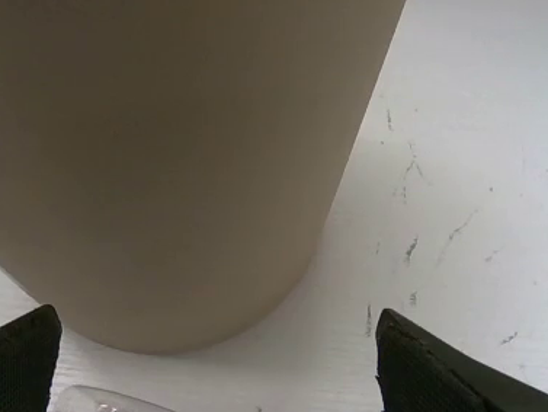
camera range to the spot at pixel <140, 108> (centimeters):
10.5
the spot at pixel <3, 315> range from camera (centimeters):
25.8
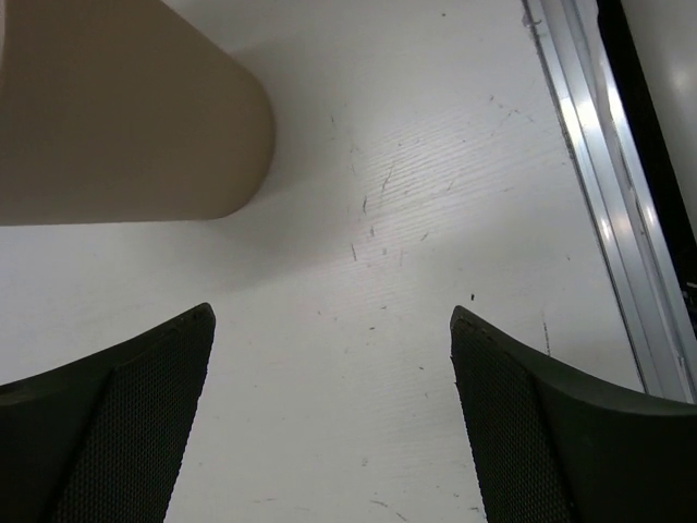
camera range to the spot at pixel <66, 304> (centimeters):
50.6
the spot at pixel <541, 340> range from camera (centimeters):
33.6
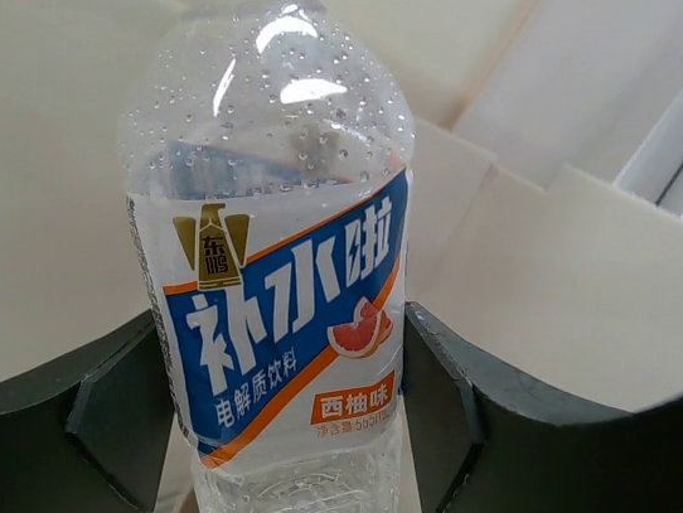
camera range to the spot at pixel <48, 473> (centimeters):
7.0
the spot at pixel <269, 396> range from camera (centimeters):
10.4
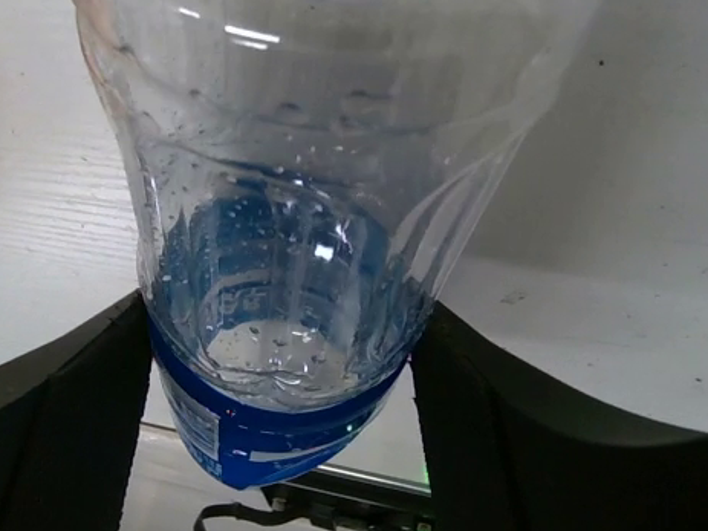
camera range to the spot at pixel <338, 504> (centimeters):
37.9
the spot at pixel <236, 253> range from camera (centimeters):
12.7
